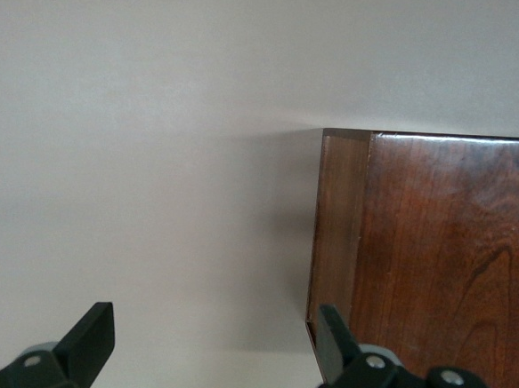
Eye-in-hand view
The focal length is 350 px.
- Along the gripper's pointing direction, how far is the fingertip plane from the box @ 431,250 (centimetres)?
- 20.6 centimetres
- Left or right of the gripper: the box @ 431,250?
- right
